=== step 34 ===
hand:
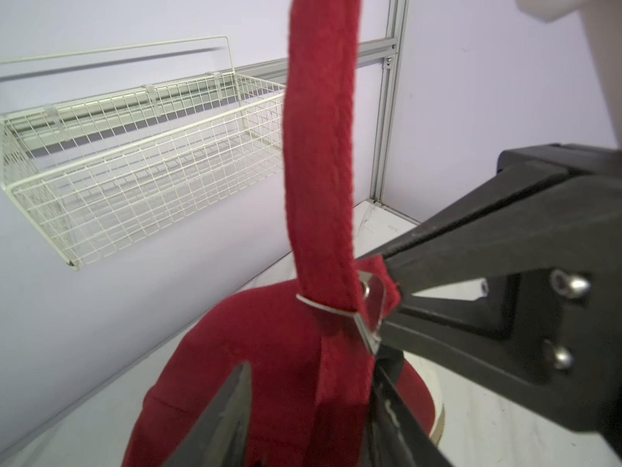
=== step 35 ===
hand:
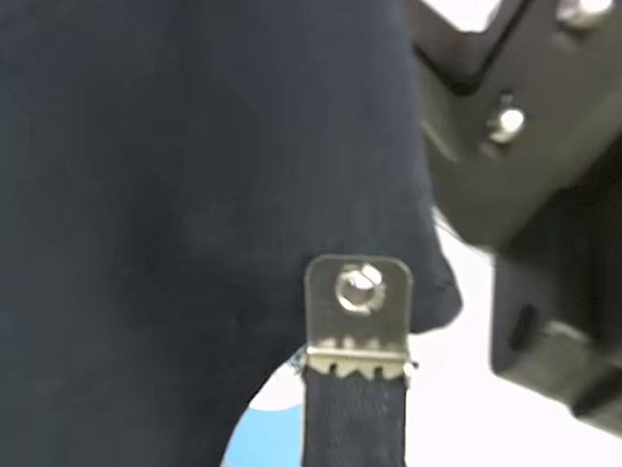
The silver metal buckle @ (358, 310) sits 8.8 cm from the camera.
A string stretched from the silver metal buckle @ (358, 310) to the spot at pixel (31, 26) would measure 5.3 cm.
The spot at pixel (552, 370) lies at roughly 9.6 cm from the camera.
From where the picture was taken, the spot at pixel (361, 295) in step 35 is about 8.8 cm away.
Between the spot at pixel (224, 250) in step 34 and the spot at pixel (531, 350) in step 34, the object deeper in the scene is the spot at pixel (224, 250) in step 34.
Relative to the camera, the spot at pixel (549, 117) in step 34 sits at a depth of 49.1 cm.
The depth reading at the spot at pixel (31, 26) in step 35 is 7.9 cm.
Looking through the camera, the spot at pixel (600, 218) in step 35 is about 9.8 cm away.
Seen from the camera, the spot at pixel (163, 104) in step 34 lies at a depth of 34.0 cm.
